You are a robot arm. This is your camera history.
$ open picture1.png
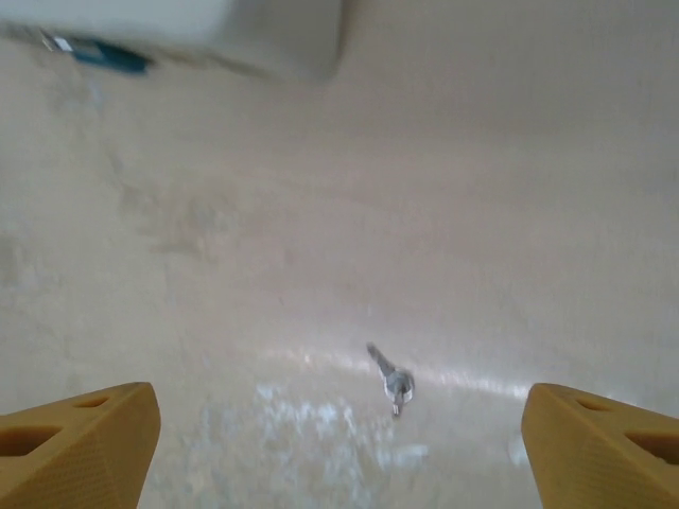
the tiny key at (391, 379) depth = 8.1 inches
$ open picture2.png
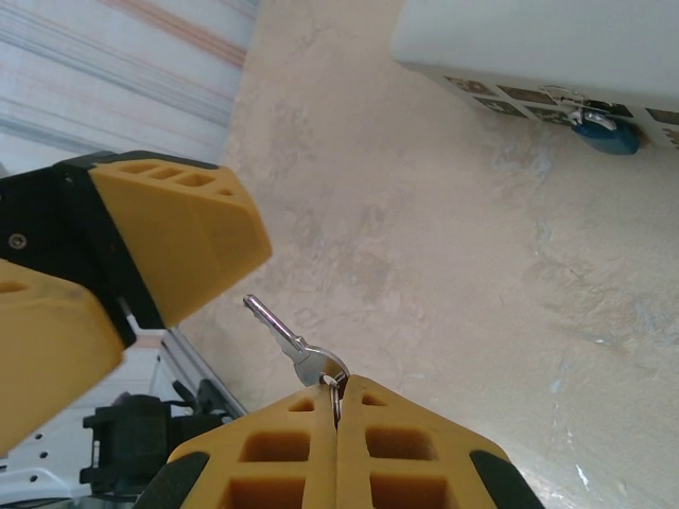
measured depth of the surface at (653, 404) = 7.7 inches
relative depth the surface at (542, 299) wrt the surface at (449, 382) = -1.5 inches
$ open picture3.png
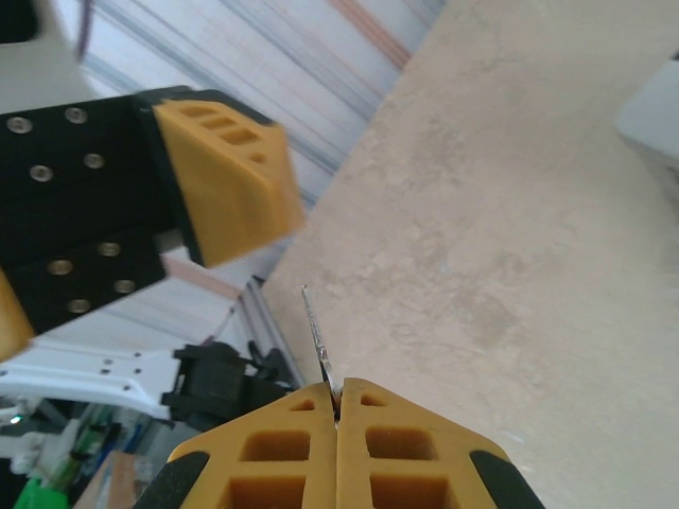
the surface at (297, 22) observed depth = 25.8 inches
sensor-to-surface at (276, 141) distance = 4.7 inches
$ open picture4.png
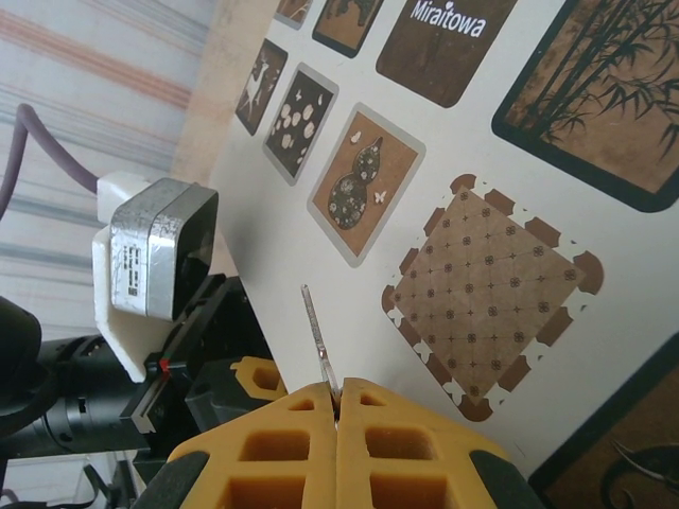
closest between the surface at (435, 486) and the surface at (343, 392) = the surface at (435, 486)
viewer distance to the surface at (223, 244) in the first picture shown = 9.2 inches
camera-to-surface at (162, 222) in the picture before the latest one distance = 6.4 inches
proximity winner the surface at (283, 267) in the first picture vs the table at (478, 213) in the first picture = the table at (478, 213) in the first picture
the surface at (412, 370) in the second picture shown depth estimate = 12.1 inches
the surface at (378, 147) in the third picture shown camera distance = 24.9 inches
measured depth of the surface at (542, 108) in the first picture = 6.4 inches
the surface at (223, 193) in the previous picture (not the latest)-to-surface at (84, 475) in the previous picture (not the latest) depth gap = 40.0 inches
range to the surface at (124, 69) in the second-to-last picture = 23.3 inches
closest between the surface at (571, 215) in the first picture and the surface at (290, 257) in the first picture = the surface at (571, 215) in the first picture
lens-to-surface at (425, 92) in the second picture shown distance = 13.6 inches
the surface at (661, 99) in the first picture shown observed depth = 5.9 inches
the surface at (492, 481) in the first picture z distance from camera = 7.7 inches
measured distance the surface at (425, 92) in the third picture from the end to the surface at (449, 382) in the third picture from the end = 9.0 inches
